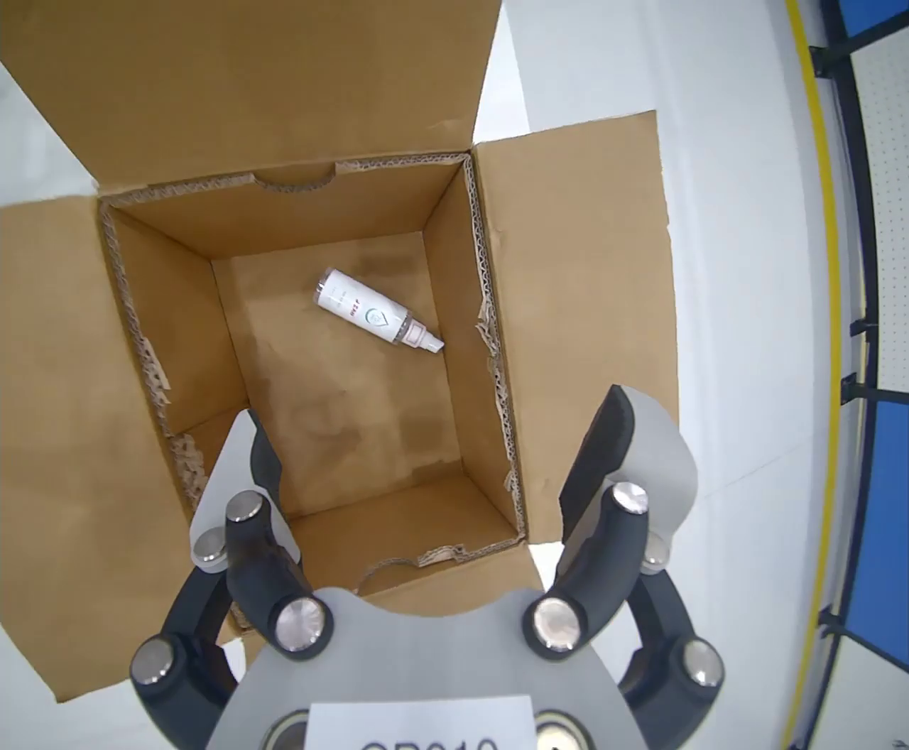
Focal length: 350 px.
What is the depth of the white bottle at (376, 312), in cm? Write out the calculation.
Actual size: about 13.7 cm
Opposite edges: (318, 283), (441, 346)
Size in pixels = sqrt((441 - 318)^2 + (346 - 283)^2) = 138 px
Depth = focal length * actual size / size in pixels = 350 * 13.7 / 138 = 34.7 cm
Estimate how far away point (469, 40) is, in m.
0.162
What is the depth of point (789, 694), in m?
1.870
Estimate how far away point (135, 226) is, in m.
0.218
